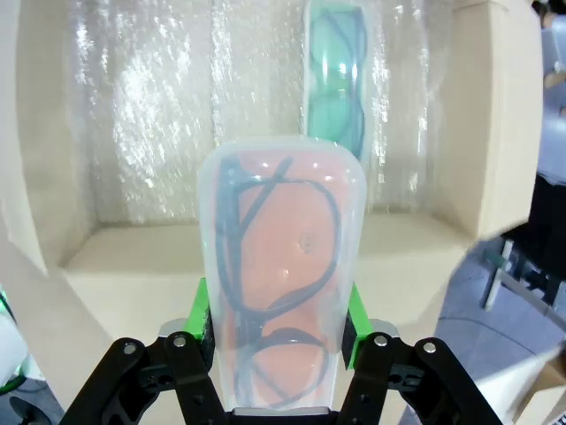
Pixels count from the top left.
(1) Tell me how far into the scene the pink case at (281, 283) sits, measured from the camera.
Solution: Around 114 mm
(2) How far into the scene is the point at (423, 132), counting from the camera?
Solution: Around 276 mm
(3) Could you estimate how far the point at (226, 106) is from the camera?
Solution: Around 266 mm
